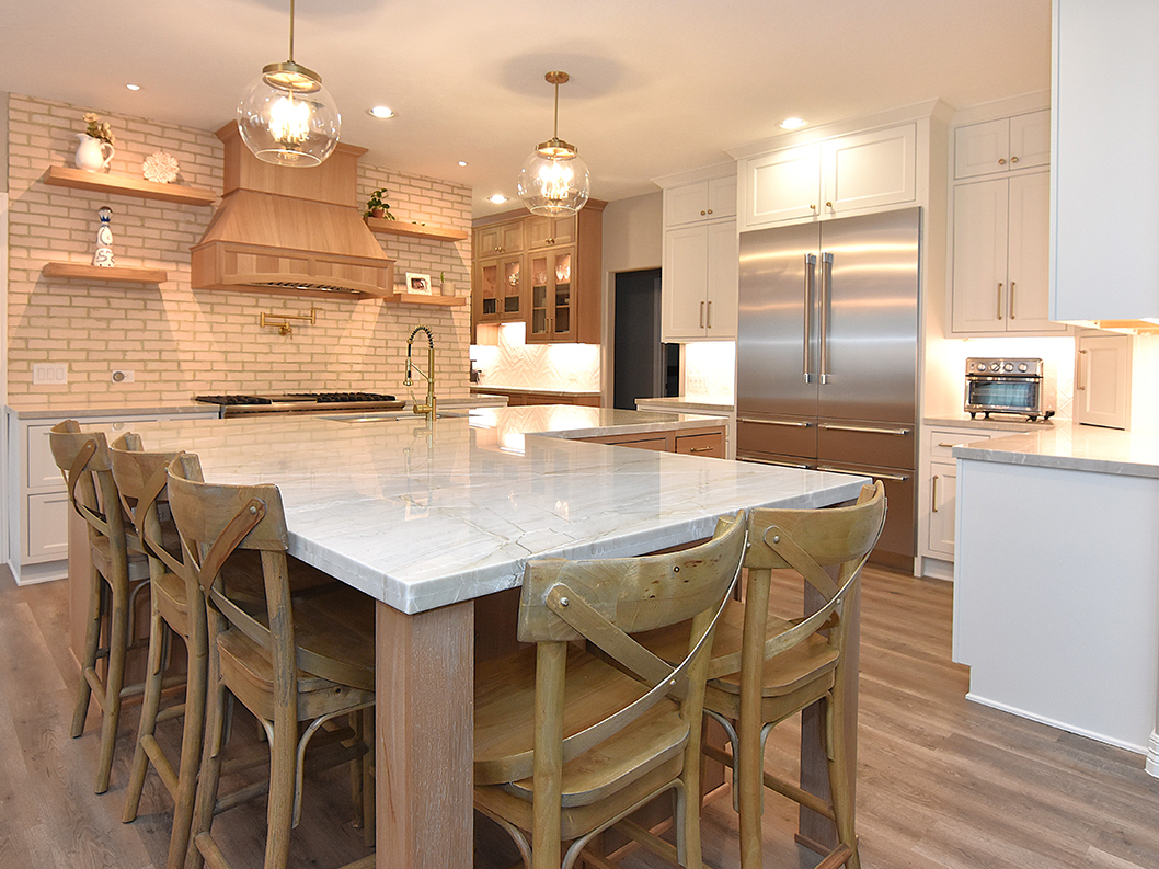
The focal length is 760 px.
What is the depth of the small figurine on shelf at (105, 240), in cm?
459.0
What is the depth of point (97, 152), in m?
4.438
